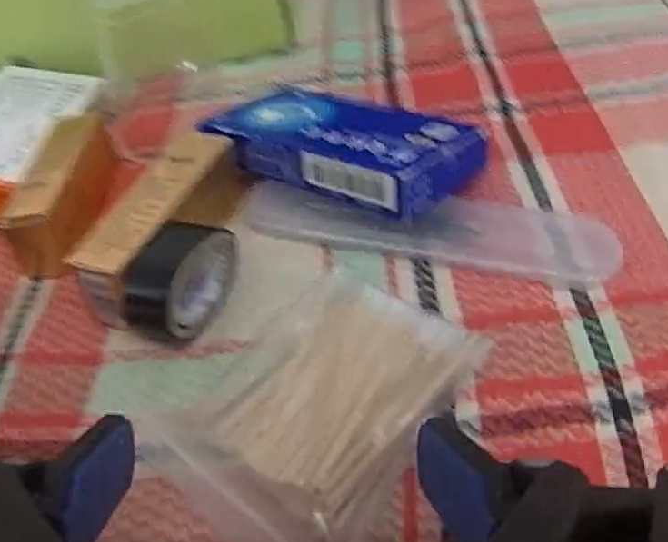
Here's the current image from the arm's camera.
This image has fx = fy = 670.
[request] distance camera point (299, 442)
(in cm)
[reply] Roughly 19 cm.
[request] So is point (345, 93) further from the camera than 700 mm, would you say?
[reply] No.
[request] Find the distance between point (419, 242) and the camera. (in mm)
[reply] The camera is 236 mm from point (419, 242).
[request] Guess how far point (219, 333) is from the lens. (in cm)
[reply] Point (219, 333) sits about 23 cm away.
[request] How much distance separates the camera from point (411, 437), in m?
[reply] Approximately 0.19 m.
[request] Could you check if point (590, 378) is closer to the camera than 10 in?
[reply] Yes.
